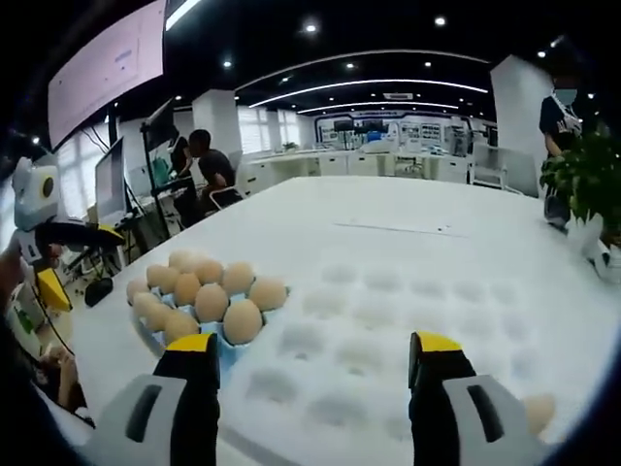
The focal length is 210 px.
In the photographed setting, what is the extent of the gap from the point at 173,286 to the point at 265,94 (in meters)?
5.929

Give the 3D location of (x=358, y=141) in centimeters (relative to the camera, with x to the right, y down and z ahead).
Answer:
(126.2, -279.7, 522.9)

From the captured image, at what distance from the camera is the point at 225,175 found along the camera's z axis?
176.6 centimetres

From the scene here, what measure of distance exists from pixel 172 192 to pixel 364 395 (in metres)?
2.202

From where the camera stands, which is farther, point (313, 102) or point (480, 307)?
point (313, 102)

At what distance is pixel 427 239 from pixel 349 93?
6.691m

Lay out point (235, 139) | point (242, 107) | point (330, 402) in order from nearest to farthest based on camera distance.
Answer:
point (330, 402)
point (235, 139)
point (242, 107)

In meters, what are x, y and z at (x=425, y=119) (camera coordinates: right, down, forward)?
(3.527, -3.801, 4.954)

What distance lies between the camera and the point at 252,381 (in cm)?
12.7

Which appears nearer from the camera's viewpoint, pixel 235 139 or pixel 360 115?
pixel 235 139

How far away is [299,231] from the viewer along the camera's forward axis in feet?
1.458

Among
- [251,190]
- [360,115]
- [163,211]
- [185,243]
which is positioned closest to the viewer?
[185,243]

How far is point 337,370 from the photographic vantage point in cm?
13.5

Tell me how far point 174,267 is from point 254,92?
5685mm

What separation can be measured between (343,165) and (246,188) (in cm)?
178.2

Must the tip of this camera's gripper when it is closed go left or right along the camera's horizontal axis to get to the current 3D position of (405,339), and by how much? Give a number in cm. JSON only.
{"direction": "right", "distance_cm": 6.9}

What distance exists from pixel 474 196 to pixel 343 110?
662.3 centimetres

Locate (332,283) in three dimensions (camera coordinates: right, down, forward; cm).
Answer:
(2.1, 5.0, 22.9)

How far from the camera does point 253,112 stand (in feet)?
16.863

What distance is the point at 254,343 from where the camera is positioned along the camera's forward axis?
6.31 inches

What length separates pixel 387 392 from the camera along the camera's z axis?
0.364 feet

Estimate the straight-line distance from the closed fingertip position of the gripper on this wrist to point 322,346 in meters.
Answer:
0.045

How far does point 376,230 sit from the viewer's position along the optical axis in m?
0.408

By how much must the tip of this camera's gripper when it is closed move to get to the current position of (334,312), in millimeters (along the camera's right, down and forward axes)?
(9, 15, 64)

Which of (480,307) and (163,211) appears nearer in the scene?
(480,307)

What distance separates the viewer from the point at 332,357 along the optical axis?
0.479 feet

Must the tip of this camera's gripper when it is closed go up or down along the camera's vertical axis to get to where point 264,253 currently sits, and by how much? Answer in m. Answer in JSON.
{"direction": "up", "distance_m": 0.030}
